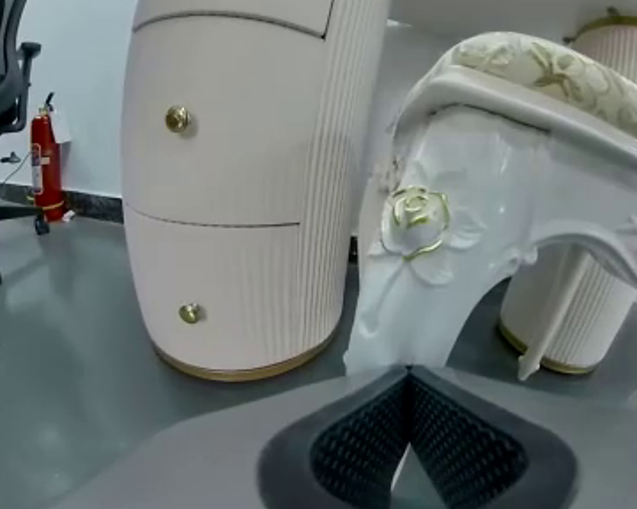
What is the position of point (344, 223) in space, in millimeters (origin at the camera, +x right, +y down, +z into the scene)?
(38, -48, 414)

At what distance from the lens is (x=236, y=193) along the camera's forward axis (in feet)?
1.002

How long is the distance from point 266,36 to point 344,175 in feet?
0.661

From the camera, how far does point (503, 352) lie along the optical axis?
47.0 cm

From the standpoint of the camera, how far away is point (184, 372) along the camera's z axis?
45.3cm

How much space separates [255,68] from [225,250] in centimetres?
20.5

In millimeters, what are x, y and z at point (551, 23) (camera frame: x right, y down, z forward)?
(450, -505, 303)

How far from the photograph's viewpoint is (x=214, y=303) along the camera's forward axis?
35.9 cm

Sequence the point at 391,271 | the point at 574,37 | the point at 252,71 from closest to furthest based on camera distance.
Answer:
the point at 391,271 → the point at 252,71 → the point at 574,37

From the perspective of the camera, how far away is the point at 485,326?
55.3 centimetres

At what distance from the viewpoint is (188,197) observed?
0.300 meters

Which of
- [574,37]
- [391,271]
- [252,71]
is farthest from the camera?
[574,37]

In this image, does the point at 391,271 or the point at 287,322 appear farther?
the point at 287,322

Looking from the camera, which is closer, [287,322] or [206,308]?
[206,308]

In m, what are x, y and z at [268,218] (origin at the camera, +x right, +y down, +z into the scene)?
(-0.061, -0.043, 0.331)

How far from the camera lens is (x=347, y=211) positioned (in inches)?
16.18

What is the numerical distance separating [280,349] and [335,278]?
0.472 feet

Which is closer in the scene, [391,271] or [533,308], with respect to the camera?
[391,271]

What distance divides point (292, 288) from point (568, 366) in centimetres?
59.0

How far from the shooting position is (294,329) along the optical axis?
1.403 feet

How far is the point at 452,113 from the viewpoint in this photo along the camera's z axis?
0.087 meters

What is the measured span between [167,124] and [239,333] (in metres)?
0.275

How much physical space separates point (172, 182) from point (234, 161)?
74 millimetres
